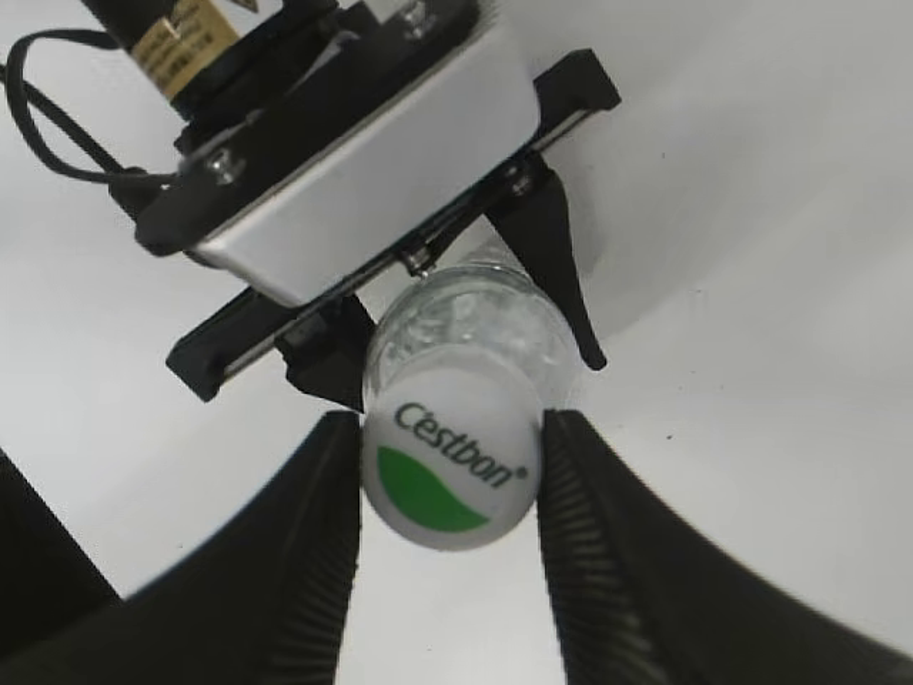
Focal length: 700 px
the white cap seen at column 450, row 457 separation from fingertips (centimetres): 1.5
